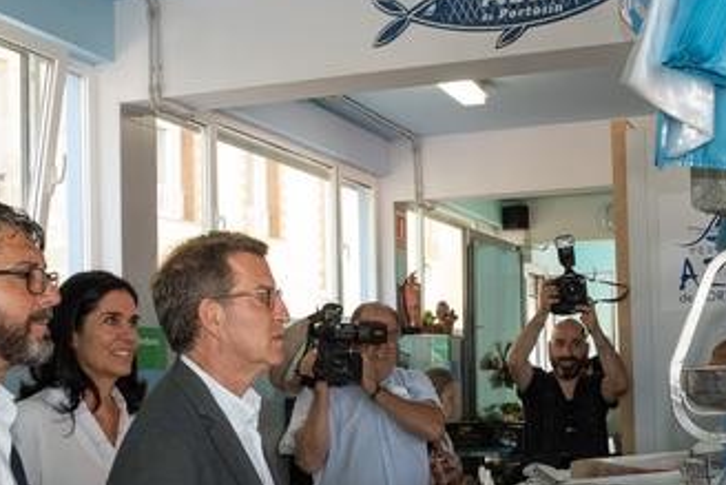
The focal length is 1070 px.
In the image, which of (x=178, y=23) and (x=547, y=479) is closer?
(x=547, y=479)

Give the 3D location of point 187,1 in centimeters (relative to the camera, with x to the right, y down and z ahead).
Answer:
(-89, -123, 578)

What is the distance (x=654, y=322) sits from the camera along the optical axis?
17.5 ft

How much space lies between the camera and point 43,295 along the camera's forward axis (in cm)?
213

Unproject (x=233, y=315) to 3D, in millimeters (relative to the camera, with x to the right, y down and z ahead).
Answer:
(-272, 158, 2308)

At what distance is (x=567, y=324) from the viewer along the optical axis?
5.26m

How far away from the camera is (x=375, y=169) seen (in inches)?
362

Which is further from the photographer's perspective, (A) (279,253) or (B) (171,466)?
(A) (279,253)

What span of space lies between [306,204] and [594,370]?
12.1 feet

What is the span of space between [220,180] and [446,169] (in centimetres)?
268

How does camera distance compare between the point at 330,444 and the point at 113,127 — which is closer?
the point at 330,444

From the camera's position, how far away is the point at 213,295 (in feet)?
7.62

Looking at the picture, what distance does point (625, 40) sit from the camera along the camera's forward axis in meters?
4.88

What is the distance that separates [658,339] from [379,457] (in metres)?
2.27

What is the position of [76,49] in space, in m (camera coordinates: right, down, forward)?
(-1.41, -0.94, 5.60)

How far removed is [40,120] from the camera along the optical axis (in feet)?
17.6

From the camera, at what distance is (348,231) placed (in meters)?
9.08

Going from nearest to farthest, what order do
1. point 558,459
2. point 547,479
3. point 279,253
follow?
point 547,479 < point 558,459 < point 279,253

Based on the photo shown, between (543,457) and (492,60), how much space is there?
1.95m

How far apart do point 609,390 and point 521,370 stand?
444 mm

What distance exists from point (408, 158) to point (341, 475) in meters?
6.03

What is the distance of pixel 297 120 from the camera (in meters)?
7.84

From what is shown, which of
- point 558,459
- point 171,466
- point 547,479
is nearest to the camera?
point 171,466
